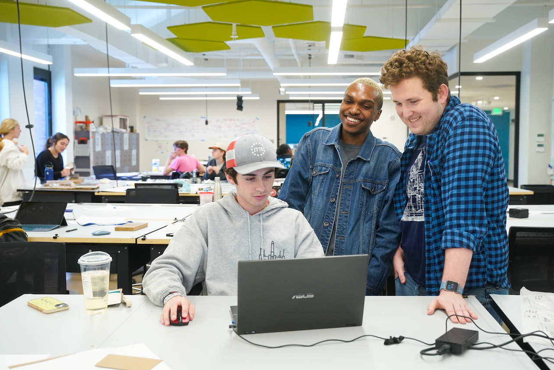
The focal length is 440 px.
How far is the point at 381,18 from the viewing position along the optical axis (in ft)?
24.5

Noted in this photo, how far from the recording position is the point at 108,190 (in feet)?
18.2

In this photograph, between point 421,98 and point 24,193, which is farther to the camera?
point 24,193

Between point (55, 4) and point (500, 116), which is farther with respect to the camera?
point (500, 116)

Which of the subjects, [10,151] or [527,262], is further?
[10,151]

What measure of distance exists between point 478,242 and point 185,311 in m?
0.95

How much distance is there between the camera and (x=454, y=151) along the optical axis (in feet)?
4.72

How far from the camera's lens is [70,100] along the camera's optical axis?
9.54m

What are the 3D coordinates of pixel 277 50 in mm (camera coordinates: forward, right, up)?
(9533, 14, 2908)

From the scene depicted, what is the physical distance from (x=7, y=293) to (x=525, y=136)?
8.59 meters

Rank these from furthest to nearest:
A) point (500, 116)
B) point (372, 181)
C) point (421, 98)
point (500, 116)
point (372, 181)
point (421, 98)

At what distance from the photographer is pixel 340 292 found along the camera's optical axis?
49.2 inches

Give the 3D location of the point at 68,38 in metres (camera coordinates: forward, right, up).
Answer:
(7.93, -3.76, 2.63)

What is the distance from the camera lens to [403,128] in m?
12.2

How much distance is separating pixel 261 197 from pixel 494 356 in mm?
883

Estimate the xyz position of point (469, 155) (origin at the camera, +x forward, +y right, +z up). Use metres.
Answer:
(1.41, 0.62, 0.10)

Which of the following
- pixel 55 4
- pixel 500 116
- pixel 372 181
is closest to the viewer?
pixel 372 181

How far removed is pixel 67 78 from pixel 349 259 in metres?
9.78

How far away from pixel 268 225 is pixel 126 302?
564 millimetres

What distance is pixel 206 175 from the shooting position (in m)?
6.89

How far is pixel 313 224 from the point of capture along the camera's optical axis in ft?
6.71

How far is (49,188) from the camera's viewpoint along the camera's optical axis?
554 cm

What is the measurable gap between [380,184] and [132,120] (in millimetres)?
11632
